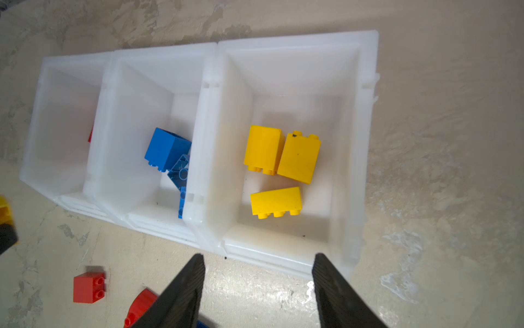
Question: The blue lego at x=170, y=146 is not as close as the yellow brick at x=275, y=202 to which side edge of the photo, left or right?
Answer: right

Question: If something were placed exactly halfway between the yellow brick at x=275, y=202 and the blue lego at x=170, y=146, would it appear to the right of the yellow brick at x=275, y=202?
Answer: no

